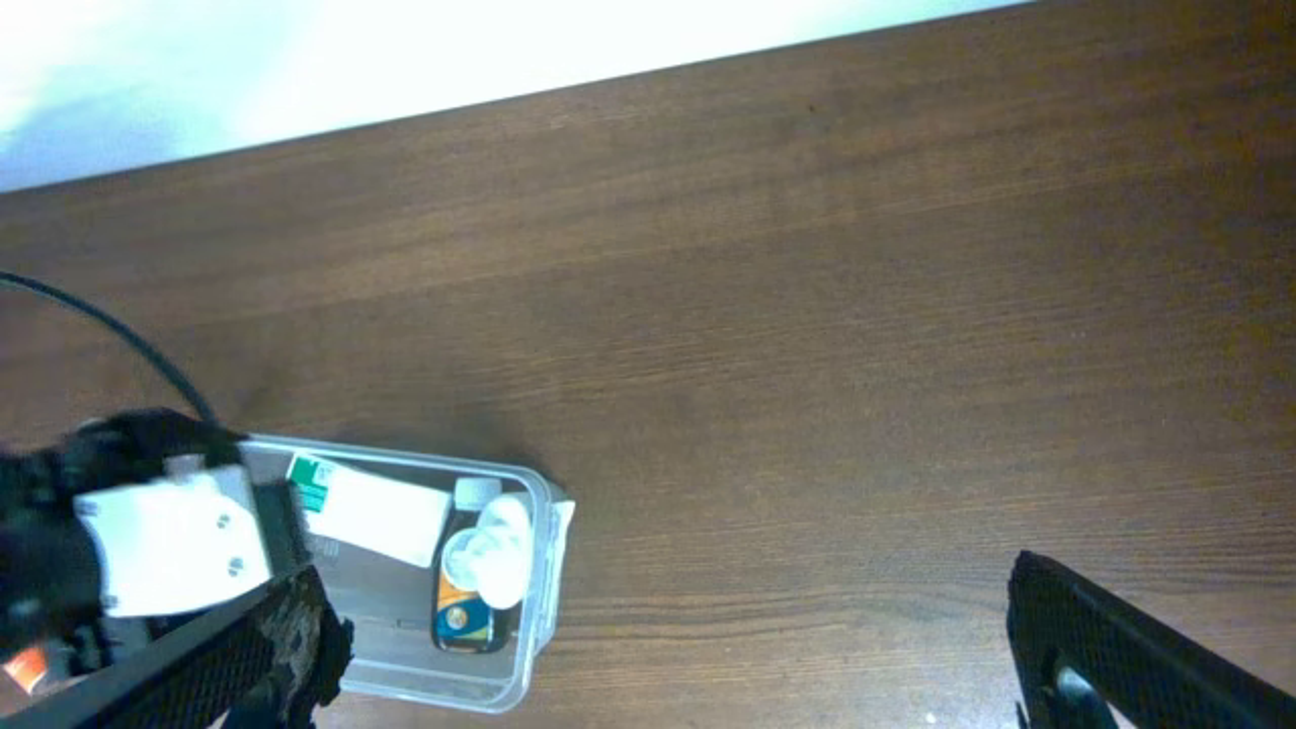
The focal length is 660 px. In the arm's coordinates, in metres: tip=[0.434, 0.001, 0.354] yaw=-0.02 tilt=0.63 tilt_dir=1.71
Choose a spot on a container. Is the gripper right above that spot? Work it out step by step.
Container: pixel (379, 588)
Spot straight below the gripper: (708, 515)
Error right in the picture ≈ -0.236 m
Error up in the picture ≈ -0.055 m
Picture right, in the arm's axes = (cos(yaw), sin(yaw)) = (cos(-0.02), sin(-0.02)) = (1.000, -0.020)
Picture up, in the arm's axes = (-sin(yaw), cos(yaw)) = (0.020, 1.000)
Move = error right * picture right + error up * picture up = -0.236 * (1.000, -0.020) + (-0.055) * (0.020, 1.000) = (-0.237, -0.050) m
Goal = tip + move = (0.434, 0.001) + (-0.237, -0.050) = (0.197, -0.049) m
Length of the move = sqrt((-0.237)^2 + (-0.050)^2) = 0.242 m
Lined up (within 0.02 m)? 0.242 >= 0.02, so no
